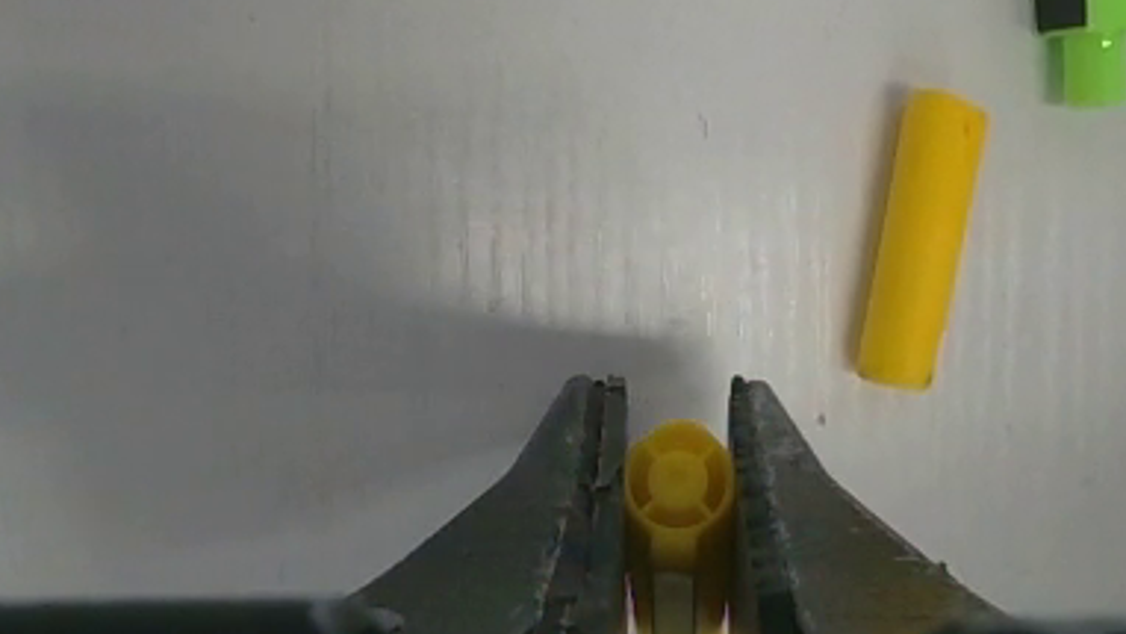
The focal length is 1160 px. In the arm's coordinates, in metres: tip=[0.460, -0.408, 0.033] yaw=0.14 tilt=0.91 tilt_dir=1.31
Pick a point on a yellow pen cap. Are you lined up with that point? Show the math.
Yellow pen cap: pixel (679, 499)
Where the gripper would land if lowered vertically: (660, 395)
Error right in the picture: about -0.016 m
Error up in the picture: about -0.002 m
Picture right, in the arm's axes = (cos(yaw), sin(yaw)) = (cos(0.14), sin(0.14)) = (0.990, 0.140)
Picture up, in the arm's axes = (-sin(yaw), cos(yaw)) = (-0.140, 0.990)
Move = error right * picture right + error up * picture up = -0.016 * (0.990, 0.140) + (-0.002) * (-0.140, 0.990) = (-0.016, -0.004) m
New position = tip + move = (0.460, -0.408) + (-0.016, -0.004) = (0.444, -0.412) m
Length of the move = sqrt((-0.016)^2 + (-0.004)^2) = 0.016 m
Lined up (within 0.02 m)? 0.016 < 0.02, so yes
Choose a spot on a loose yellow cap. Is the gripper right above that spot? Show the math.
Loose yellow cap: pixel (924, 237)
Where the gripper would land if lowered vertically: (660, 395)
Error right in the picture: about 0.033 m
Error up in the picture: about 0.022 m
Picture right, in the arm's axes = (cos(yaw), sin(yaw)) = (cos(0.14), sin(0.14)) = (0.990, 0.140)
Picture up, in the arm's axes = (-sin(yaw), cos(yaw)) = (-0.140, 0.990)
Move = error right * picture right + error up * picture up = 0.033 * (0.990, 0.140) + 0.022 * (-0.140, 0.990) = (0.030, 0.026) m
New position = tip + move = (0.460, -0.408) + (0.030, 0.026) = (0.490, -0.382) m
Length of the move = sqrt(0.030^2 + 0.026^2) = 0.040 m
Lined up (within 0.02 m)? 0.040 >= 0.02, so no
